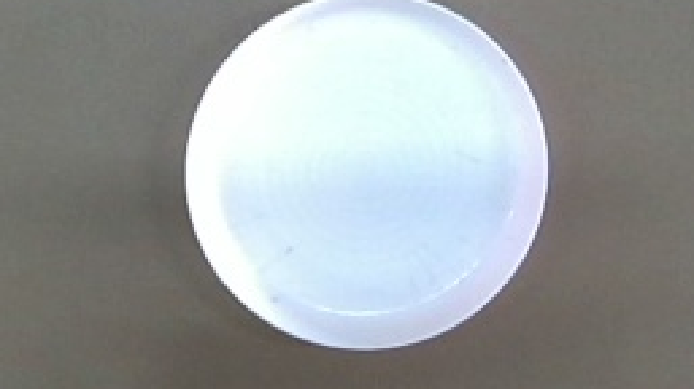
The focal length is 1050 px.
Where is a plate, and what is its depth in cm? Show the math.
Pixel: (365, 171)
Edges: (239, 299), (493, 45)
Size in pixels = √((493 − 239)² + (299 − 45)²) = 359 px
Physical size ≈ 18.4 cm
Distance = focal length × physical size / size in pixels = 1050 × 18.4 / 359 = 53.8 cm
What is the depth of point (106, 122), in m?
0.54
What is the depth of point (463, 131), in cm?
54.4
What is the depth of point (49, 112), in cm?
54.1
